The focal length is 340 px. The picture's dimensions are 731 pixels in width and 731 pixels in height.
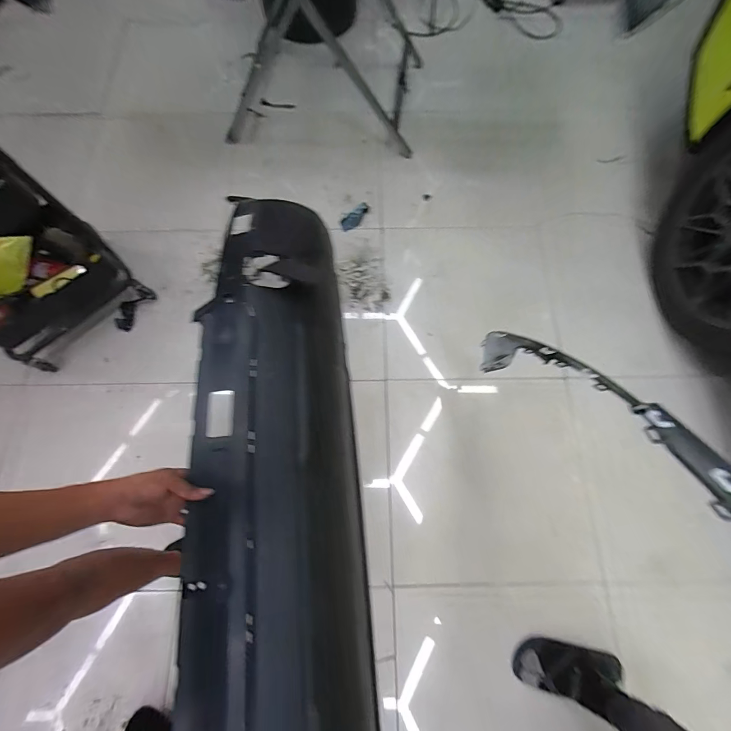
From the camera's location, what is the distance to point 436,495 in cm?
126.5

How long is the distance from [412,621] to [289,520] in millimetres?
669

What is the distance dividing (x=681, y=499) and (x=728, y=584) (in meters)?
0.209

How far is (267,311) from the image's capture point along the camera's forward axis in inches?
26.00

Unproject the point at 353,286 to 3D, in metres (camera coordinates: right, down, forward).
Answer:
(-0.043, -0.291, 1.269)

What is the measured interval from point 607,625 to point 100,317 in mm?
1867

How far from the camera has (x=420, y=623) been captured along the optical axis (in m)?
0.957

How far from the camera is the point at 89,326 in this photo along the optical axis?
4.057 feet

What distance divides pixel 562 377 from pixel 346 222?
0.963m

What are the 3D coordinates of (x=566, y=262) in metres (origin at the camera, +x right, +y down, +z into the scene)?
(0.744, -0.381, 1.268)

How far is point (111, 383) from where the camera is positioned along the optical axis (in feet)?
3.835

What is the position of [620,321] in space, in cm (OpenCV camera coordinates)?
(88.9, -15.2, 119.8)

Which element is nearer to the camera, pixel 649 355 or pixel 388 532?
pixel 388 532

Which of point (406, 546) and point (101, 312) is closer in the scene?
point (406, 546)

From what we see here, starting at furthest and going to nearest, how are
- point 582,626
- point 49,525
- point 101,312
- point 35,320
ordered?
1. point 101,312
2. point 35,320
3. point 582,626
4. point 49,525

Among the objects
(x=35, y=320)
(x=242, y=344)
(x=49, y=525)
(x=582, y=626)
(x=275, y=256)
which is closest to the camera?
(x=49, y=525)

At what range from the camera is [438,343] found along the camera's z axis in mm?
1190

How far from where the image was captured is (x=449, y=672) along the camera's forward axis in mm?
941

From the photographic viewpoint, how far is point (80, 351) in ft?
3.940

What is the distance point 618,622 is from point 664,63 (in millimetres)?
1912

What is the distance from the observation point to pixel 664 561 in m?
0.971

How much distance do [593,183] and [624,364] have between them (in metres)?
0.779
